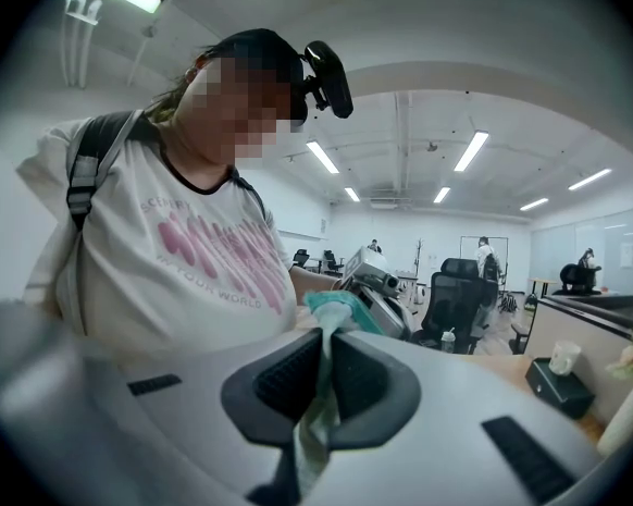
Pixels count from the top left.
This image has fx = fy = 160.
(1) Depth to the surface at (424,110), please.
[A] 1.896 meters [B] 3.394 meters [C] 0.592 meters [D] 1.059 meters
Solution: A
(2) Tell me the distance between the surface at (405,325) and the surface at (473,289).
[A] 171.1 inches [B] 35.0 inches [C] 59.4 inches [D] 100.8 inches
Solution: C
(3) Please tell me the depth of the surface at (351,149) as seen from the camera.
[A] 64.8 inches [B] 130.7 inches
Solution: B
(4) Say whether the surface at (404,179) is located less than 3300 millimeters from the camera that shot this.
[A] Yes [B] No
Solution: B
